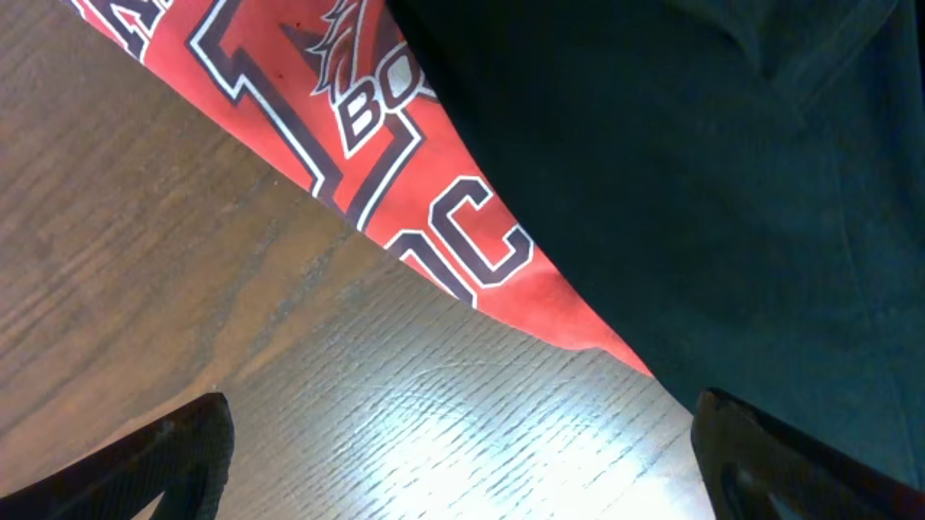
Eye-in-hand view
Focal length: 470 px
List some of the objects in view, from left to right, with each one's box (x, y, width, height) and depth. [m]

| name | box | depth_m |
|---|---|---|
| red printed cloth | [66, 0, 582, 373] | 0.197 |
| black cloth | [390, 0, 535, 490] | 0.202 |

